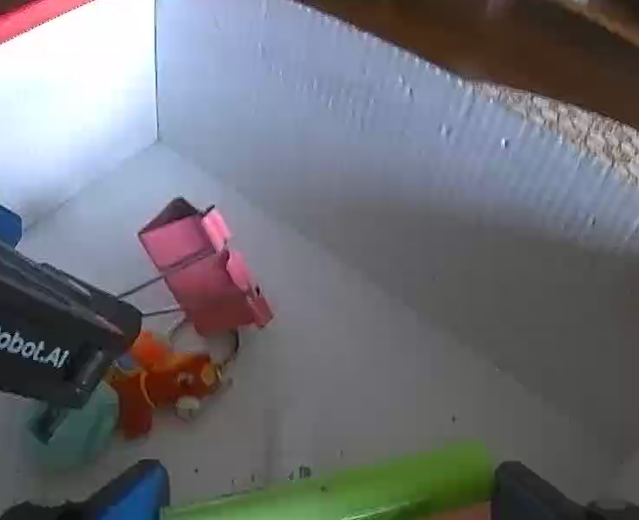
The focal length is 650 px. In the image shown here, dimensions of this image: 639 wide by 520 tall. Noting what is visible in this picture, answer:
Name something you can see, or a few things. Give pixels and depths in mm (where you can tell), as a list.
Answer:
- green tube (326, 506): 123 mm
- orange toy (161, 384): 228 mm
- pink binder clip (209, 276): 230 mm
- teal sharpener (78, 423)

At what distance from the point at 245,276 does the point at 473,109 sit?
0.098 m

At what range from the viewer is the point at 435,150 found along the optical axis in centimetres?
22.5

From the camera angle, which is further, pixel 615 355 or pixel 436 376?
pixel 436 376

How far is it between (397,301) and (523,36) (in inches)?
58.17

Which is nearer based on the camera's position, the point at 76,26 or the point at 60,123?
the point at 76,26

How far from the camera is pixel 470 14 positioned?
1573mm

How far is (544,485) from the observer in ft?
0.368

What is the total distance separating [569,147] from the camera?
191mm

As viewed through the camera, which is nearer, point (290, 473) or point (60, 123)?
point (290, 473)

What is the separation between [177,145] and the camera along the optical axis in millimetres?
324

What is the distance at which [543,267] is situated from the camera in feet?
0.716

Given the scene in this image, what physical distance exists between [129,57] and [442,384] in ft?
0.659

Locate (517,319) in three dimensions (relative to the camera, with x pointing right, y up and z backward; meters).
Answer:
(0.075, -0.022, -0.237)

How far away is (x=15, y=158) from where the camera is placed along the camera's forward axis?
10.12 inches

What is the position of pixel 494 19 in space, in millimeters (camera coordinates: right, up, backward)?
(451, 638, -1577)

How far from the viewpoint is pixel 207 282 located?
232 mm

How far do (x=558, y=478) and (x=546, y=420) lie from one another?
0.026 metres
